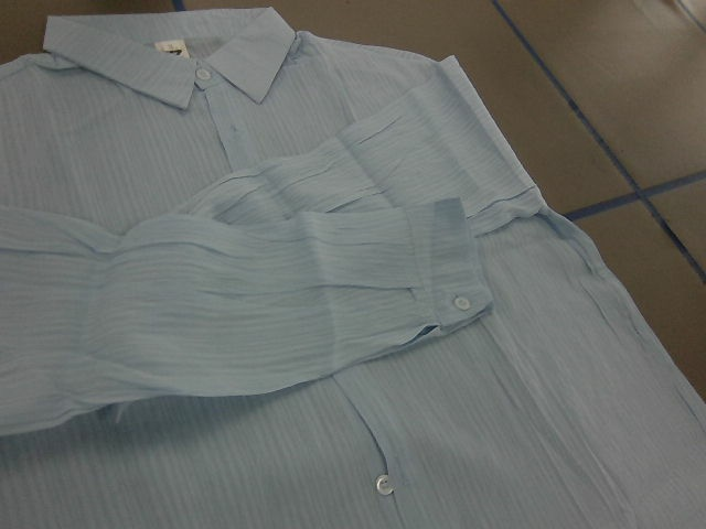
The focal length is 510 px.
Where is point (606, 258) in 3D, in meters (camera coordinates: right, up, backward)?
(0.241, 0.009, -0.490)

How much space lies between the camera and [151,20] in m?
0.47

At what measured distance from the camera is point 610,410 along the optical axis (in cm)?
40.6

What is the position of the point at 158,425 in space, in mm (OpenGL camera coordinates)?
(-116, -94, -304)

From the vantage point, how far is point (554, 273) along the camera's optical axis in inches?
18.05

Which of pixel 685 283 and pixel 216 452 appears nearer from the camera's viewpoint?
pixel 216 452

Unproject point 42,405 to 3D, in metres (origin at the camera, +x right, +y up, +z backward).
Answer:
(-0.178, -0.079, -0.292)

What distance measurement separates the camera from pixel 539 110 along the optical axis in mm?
574

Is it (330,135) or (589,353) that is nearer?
(589,353)

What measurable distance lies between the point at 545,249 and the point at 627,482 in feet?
0.65

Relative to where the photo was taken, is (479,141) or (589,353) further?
(479,141)

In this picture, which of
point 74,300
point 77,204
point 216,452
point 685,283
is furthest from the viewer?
point 685,283

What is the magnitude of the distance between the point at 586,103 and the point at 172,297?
523 millimetres

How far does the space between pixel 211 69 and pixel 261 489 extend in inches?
13.83

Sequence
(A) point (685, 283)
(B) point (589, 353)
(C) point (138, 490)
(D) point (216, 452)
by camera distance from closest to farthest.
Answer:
(C) point (138, 490)
(D) point (216, 452)
(B) point (589, 353)
(A) point (685, 283)

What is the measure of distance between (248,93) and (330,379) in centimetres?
26.8

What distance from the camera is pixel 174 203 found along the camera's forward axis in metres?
0.38

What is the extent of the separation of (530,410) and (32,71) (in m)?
0.47

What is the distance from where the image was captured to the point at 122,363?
0.31 metres

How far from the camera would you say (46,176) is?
1.192ft

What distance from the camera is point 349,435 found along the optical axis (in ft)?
1.10

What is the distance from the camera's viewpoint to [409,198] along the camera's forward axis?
453 mm

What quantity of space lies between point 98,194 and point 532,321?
0.35 meters
